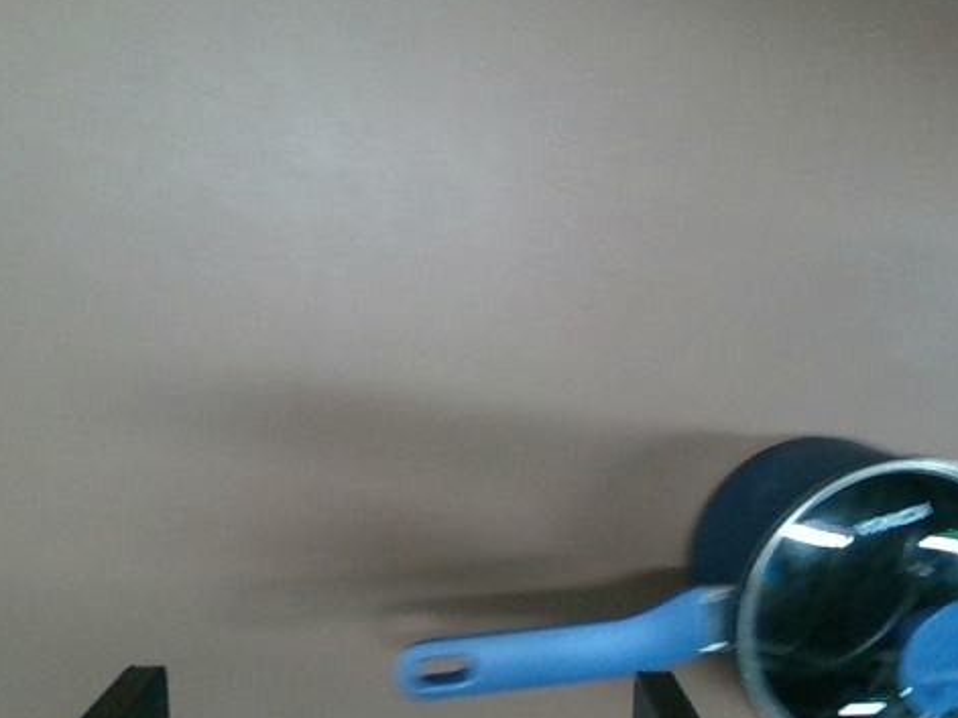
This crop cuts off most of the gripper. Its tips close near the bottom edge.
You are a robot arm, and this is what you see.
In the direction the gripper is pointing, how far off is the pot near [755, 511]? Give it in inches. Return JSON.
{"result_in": 10.6}

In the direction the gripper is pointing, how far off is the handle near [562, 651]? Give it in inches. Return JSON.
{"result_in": 8.1}

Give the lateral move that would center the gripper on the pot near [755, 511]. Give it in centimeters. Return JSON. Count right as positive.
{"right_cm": 17.7}

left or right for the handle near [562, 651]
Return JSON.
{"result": "right"}

